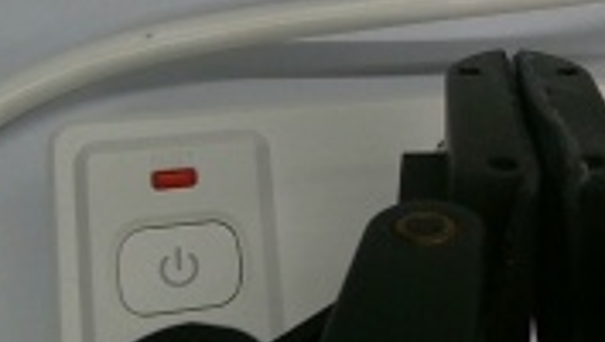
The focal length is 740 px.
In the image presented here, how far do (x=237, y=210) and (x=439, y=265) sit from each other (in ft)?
0.20

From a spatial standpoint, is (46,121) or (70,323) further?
(46,121)

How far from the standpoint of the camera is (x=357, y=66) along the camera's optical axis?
15.4 centimetres

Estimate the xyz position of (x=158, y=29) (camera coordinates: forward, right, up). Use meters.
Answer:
(0.143, -0.025, 0.026)

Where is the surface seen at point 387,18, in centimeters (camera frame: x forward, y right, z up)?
(14.0, 1.6, 2.9)

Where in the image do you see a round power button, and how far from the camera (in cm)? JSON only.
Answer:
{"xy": [179, 268], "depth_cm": 12.2}

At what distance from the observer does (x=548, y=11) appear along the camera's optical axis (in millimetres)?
156

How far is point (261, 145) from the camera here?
126mm

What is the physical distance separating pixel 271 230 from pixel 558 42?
7.8 centimetres

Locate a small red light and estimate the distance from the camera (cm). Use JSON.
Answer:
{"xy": [179, 179], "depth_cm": 12.4}

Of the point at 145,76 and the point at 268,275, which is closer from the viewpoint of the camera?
the point at 268,275

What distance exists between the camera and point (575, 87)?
3.53 inches

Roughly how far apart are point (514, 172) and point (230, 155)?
59mm

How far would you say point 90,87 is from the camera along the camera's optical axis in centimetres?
15.1

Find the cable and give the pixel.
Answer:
(254, 25)

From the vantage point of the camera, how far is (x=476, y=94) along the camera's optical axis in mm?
92

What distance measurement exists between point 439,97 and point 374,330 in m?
0.07

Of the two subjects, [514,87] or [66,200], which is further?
[66,200]

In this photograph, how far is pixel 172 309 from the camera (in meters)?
0.12

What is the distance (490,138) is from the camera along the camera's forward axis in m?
0.08
